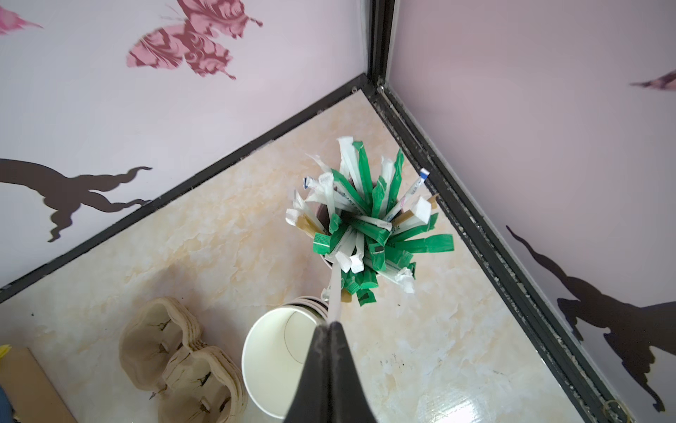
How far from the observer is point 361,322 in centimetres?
37.7

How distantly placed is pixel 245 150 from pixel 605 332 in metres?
0.63

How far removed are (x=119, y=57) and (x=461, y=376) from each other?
0.62 m

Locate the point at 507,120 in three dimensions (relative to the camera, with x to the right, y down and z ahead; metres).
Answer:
(0.222, -0.092, 0.293)

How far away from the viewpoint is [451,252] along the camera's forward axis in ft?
1.25

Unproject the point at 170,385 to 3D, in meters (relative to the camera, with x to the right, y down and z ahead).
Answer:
(-0.221, 0.244, 0.332)

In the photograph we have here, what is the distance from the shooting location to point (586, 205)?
0.827 ft

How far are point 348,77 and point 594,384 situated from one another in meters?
0.63

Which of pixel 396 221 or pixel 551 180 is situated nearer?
pixel 396 221

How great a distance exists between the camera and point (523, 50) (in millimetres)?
235

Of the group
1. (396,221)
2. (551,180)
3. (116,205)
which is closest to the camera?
(396,221)

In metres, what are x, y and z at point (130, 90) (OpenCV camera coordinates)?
(-0.284, -0.148, 0.341)

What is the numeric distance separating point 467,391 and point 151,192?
65.3 centimetres

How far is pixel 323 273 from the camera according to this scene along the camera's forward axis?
0.40 metres

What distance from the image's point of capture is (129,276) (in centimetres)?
45.5

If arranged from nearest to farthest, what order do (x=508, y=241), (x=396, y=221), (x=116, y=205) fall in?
(x=396, y=221) < (x=508, y=241) < (x=116, y=205)

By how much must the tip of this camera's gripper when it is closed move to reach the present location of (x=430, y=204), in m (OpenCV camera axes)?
(0.087, -0.047, 0.103)

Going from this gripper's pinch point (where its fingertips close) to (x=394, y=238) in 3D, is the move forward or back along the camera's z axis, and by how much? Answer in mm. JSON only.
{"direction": "forward", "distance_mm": 144}

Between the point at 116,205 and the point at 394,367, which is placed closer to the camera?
the point at 394,367

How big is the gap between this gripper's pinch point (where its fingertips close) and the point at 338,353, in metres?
0.02

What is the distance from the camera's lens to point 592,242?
0.874 ft

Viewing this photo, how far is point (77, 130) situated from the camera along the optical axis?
34.9 cm

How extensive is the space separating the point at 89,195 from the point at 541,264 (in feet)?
2.56

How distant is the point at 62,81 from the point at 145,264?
0.30 metres

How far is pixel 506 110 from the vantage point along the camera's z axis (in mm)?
287

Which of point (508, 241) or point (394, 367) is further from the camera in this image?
point (508, 241)

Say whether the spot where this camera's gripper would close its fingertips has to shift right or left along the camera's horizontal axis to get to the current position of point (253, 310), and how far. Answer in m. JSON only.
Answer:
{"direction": "left", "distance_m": 0.127}
